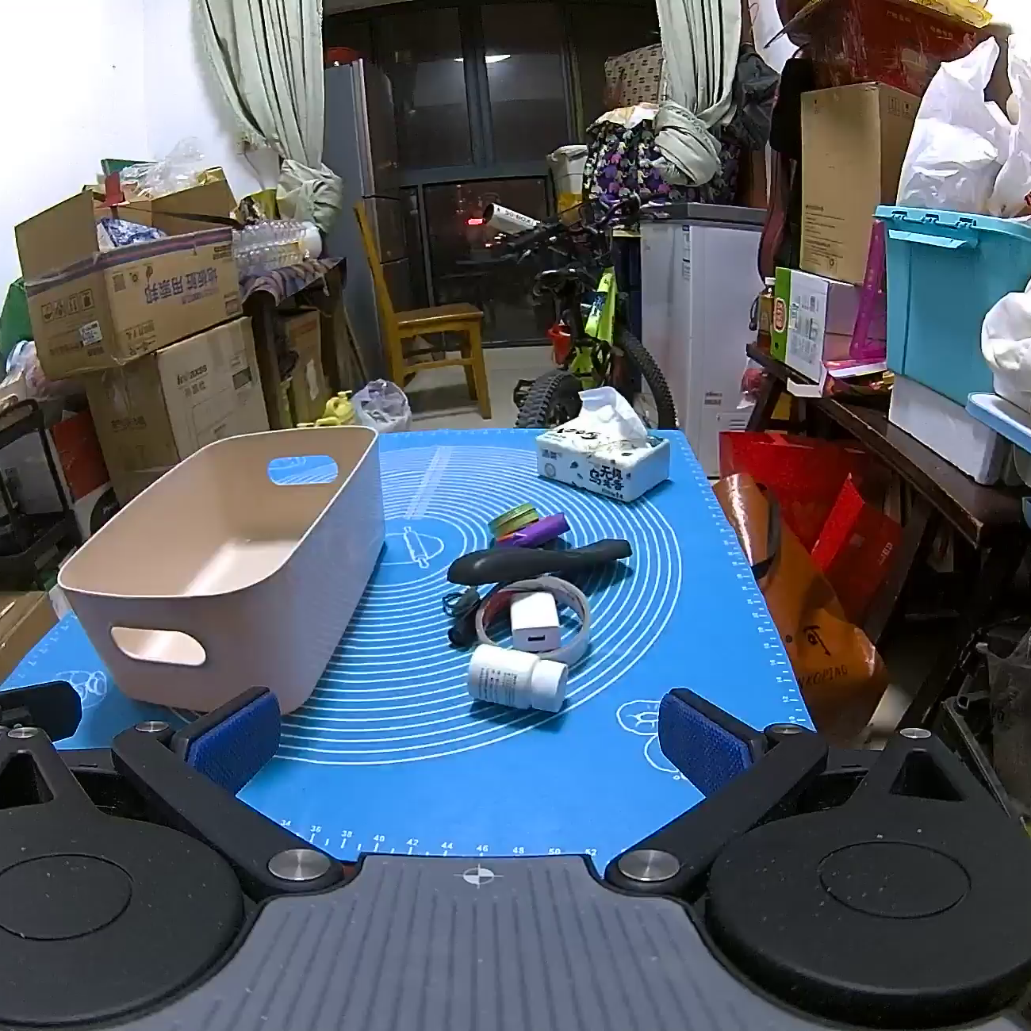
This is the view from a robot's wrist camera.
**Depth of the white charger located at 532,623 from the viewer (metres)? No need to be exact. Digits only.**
0.44

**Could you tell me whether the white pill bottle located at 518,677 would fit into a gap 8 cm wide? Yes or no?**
Yes.

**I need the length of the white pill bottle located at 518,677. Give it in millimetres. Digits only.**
64

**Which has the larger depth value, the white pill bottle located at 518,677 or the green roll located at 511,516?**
green roll

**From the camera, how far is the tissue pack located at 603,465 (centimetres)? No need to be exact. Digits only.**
64

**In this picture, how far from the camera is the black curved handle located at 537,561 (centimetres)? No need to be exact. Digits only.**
48

